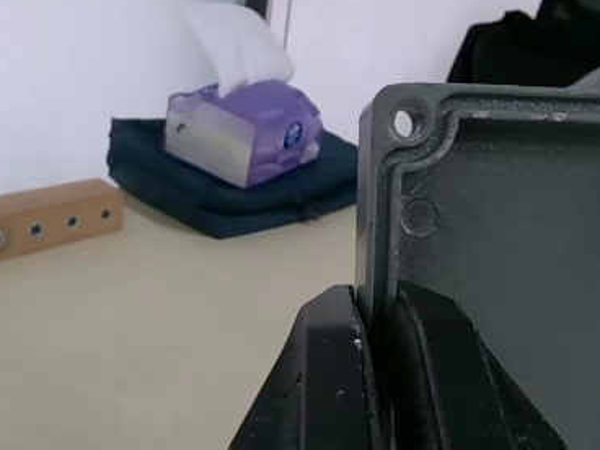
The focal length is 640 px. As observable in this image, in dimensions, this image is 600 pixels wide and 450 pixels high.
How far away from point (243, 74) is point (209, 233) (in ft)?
0.501

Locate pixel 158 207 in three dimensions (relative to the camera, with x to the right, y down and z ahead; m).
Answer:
(-0.122, -0.015, 0.558)

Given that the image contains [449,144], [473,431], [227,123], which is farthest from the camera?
[227,123]

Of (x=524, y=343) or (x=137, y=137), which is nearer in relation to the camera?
(x=524, y=343)

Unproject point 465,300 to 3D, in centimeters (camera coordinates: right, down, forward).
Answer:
(2.8, 1.3, 10.8)

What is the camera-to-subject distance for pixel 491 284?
0.355 feet

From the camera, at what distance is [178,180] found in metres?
0.555

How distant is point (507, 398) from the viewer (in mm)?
67

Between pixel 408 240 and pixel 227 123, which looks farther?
pixel 227 123

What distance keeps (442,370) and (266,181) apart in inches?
20.36

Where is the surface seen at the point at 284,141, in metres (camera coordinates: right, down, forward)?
(-0.014, -0.075, 0.582)

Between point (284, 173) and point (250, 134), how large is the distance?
64mm

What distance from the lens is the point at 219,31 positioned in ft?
1.897

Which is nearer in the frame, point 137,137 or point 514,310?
point 514,310

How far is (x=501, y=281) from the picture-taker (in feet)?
0.355

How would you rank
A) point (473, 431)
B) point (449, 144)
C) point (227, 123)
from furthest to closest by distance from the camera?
1. point (227, 123)
2. point (449, 144)
3. point (473, 431)

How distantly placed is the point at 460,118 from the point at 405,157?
10 millimetres

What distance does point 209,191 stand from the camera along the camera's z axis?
541 millimetres

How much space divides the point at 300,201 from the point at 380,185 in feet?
1.634

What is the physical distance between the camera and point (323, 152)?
2.124 ft

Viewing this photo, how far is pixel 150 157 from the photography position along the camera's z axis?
57.1 cm

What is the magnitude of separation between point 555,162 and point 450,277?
0.085 feet

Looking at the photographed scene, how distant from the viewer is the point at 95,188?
1.654ft
